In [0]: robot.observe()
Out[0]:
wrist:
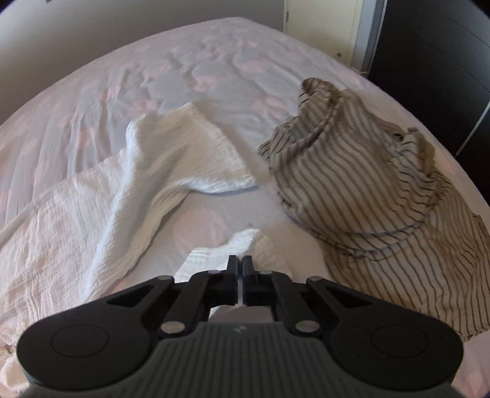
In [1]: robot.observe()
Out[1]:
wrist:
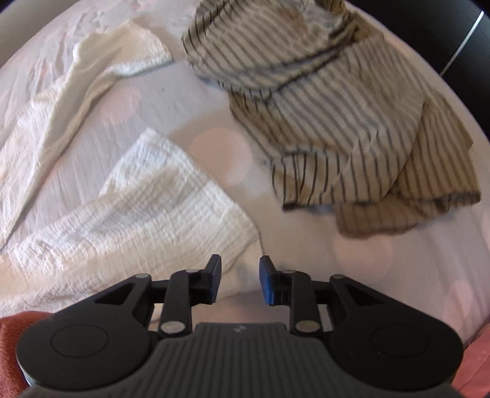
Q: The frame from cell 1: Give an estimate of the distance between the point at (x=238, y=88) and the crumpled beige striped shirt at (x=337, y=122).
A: 125 mm
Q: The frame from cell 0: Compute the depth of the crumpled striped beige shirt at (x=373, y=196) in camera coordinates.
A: 245 mm
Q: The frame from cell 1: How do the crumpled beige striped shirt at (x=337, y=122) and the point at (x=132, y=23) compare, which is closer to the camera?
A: the crumpled beige striped shirt at (x=337, y=122)
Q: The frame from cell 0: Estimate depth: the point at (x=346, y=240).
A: 260 mm
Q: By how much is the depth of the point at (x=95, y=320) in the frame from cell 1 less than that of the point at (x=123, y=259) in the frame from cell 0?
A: 237 mm
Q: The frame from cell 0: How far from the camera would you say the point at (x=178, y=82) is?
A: 501 mm
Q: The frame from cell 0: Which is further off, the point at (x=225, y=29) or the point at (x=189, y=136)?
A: the point at (x=225, y=29)
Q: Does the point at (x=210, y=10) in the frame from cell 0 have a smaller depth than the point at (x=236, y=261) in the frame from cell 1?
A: no
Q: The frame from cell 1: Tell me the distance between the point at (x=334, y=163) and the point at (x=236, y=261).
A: 139 mm
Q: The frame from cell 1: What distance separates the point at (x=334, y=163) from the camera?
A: 219 mm
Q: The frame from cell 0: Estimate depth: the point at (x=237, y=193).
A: 338 mm
